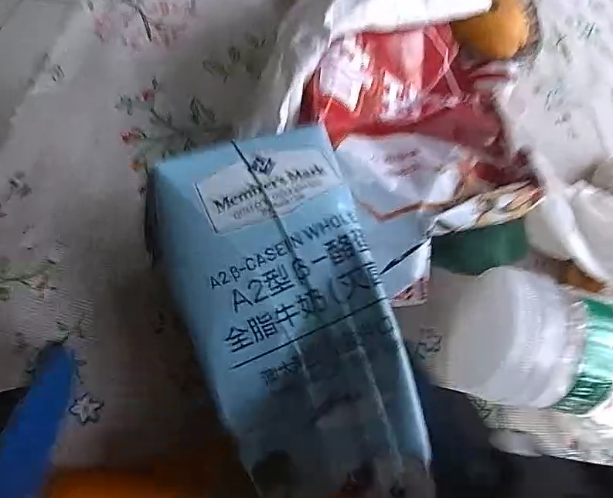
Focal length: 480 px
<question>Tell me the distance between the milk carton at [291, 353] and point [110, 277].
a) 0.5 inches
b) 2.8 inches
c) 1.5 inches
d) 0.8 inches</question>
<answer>b</answer>
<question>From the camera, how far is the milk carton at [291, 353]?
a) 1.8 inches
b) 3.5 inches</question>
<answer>b</answer>
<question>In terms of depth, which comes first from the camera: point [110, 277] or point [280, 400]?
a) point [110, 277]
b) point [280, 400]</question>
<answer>b</answer>
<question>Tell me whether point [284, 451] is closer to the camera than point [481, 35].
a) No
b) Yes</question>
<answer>b</answer>
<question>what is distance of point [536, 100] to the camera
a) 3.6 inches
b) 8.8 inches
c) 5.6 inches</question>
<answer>b</answer>
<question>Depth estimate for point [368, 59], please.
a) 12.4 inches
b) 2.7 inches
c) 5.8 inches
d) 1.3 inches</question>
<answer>c</answer>
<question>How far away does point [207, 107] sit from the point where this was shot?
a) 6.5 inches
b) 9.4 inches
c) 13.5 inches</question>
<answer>a</answer>
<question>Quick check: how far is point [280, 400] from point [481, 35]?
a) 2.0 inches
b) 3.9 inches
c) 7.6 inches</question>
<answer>c</answer>
